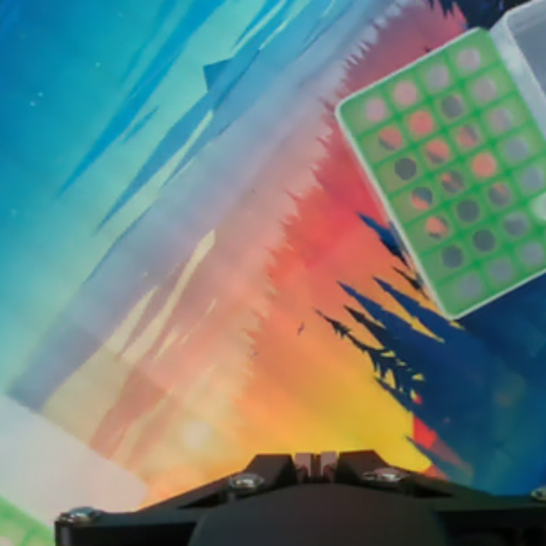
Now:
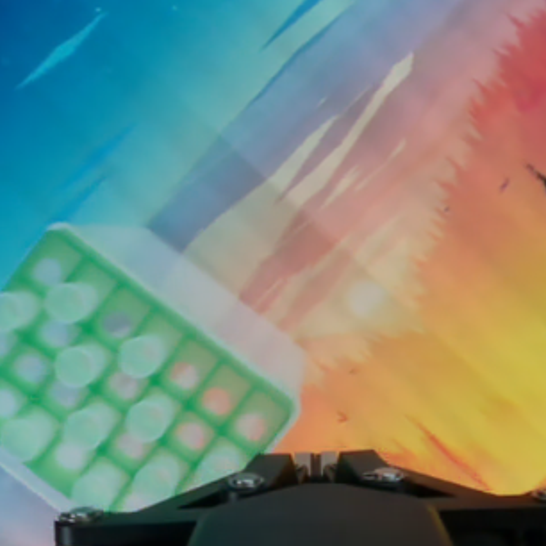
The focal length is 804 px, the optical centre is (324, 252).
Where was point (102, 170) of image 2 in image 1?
out of view
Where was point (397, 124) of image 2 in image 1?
[206, 288]
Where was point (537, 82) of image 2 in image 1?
[317, 244]
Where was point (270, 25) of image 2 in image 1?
[94, 218]
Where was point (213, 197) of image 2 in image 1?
[60, 363]
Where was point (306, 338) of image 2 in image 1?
[149, 473]
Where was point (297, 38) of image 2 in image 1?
[117, 226]
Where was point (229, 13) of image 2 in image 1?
[59, 211]
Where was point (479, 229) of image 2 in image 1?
[283, 368]
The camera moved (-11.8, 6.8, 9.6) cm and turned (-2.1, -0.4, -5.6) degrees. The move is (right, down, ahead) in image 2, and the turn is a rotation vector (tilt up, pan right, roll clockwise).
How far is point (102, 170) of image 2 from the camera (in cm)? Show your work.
Same point in image 1: out of view, so can't triangulate
Depth ≈ 45.6 cm
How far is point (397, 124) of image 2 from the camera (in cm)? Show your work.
Same point in image 1: (206, 288)
Lens distortion: small
Corrected for the turn = (206, 288) rotated by (2.1, 0.4, 5.6) degrees = (210, 247)
Parallax in x = 210 - 397 = -187 px
Pixels from centre = 210 - 324 = -114 px
Depth = (focal length · move right - pixels from centre · move ahead) / parallax = (804 · (-11.8) - (-114) · 9.6) / (-187) = (-9487.2 - (-1094.4)) / (-187) = -8392.8 / (-187) = 44.9 cm
